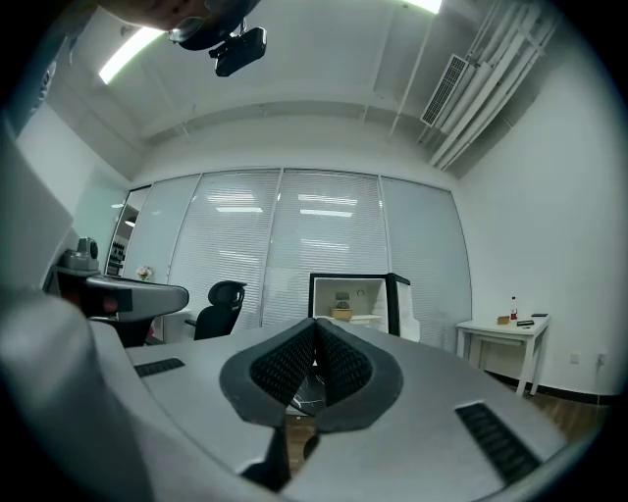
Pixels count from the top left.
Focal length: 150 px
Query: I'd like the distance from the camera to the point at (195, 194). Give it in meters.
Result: 1.490 m
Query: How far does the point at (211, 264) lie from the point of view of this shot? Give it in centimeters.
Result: 126.2 cm
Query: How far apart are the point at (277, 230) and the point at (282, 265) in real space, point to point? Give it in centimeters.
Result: 32.8 cm
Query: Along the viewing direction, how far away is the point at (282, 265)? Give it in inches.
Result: 49.6 in
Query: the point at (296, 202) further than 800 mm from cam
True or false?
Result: true
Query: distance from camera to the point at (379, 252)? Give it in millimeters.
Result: 1281 mm
